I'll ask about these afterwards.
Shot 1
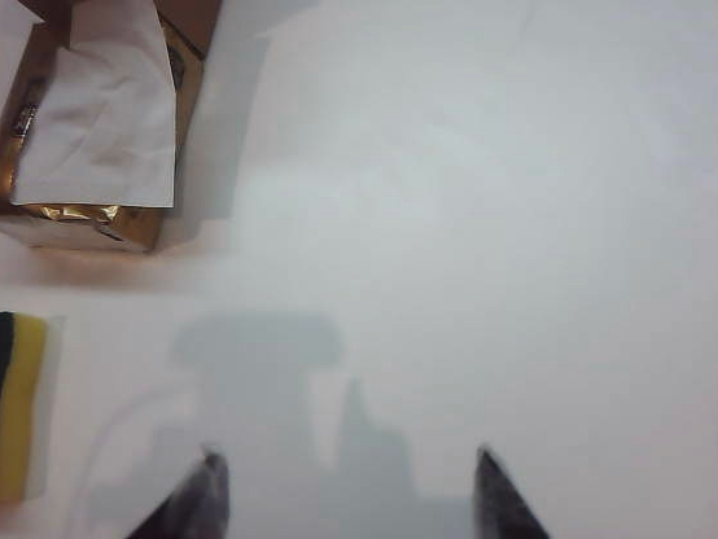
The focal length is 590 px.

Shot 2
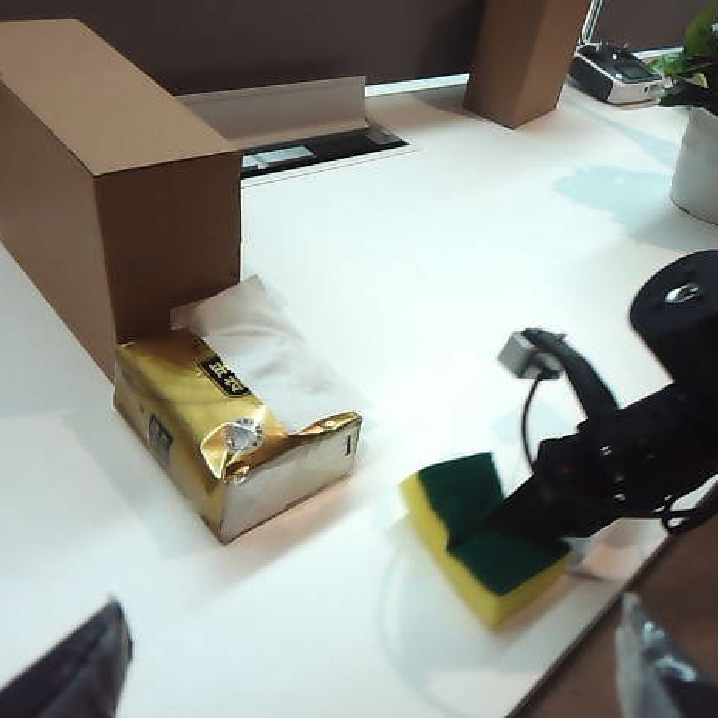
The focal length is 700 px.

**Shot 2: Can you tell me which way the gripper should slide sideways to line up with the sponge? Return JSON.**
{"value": "right"}

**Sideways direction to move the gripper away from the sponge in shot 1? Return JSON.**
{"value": "right"}

